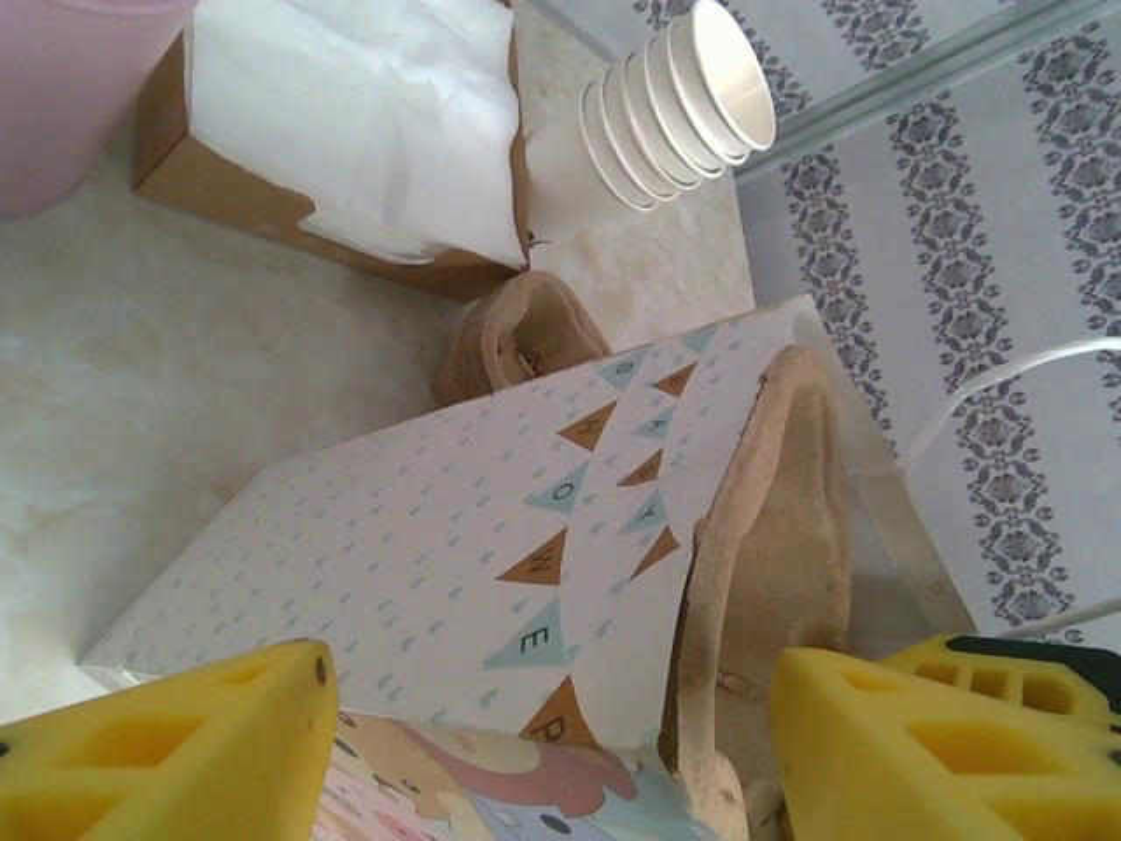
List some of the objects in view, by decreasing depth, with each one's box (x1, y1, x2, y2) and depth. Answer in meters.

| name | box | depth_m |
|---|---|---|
| white paper cup | [525, 86, 643, 238] | 0.434 |
| white paper cup | [669, 0, 776, 151] | 0.406 |
| white paper cup | [603, 65, 680, 201] | 0.403 |
| white paper cup | [624, 51, 702, 189] | 0.382 |
| white paper napkin | [189, 0, 524, 266] | 0.380 |
| white paper cup | [646, 30, 729, 177] | 0.374 |
| cardboard box | [133, 39, 529, 301] | 0.294 |
| pink plastic cup | [0, 0, 198, 219] | 0.203 |

